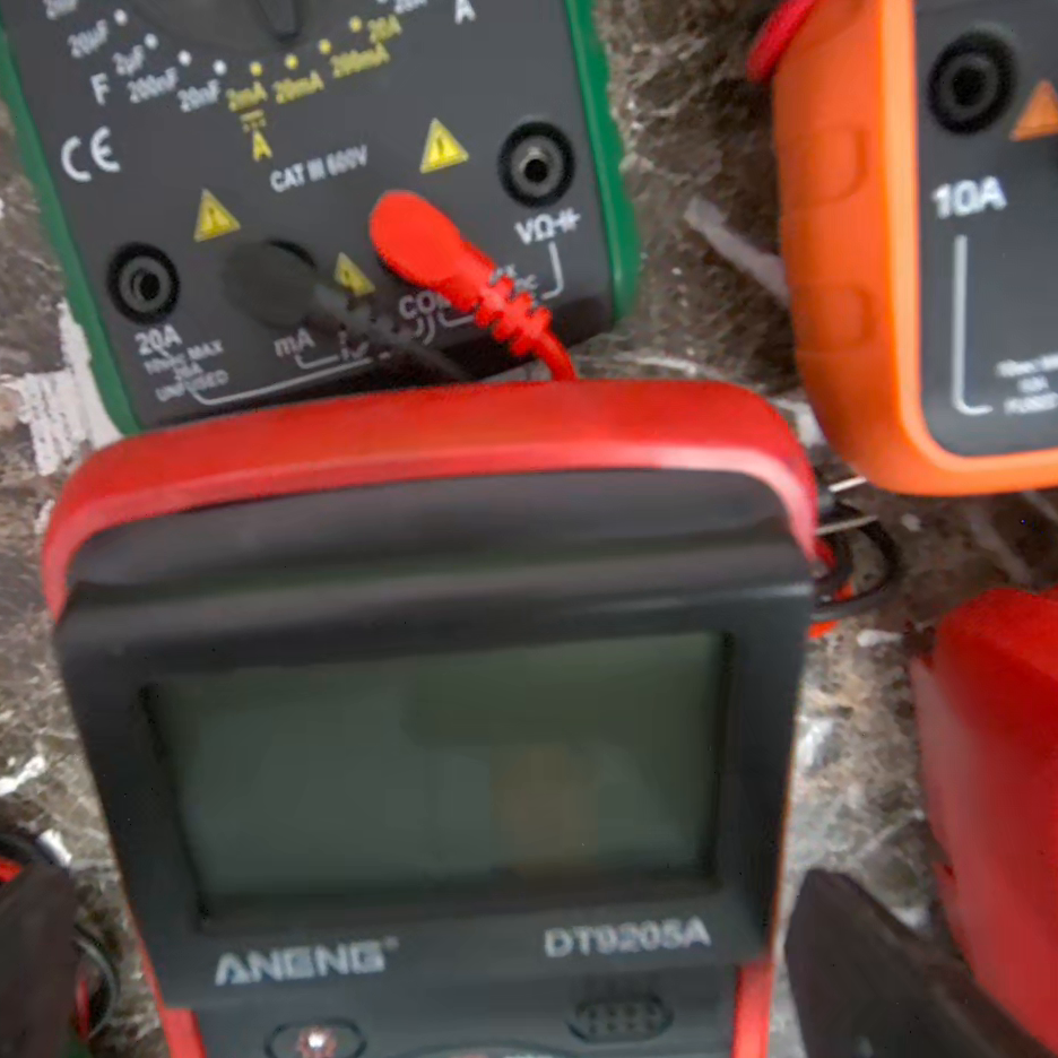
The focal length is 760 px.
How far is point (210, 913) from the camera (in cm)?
9.3
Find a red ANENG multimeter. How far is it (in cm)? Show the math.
Pixel: (424, 779)
Edge pixels: (92, 768), (790, 768)
Apparent span = 790 - 92 = 698 px
Real span ~ 7.7 cm
Depth = focal length * real span / apparent span = 760 * 7.7 / 698 = 8.4 cm
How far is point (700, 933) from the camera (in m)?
0.094
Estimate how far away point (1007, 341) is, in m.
0.091
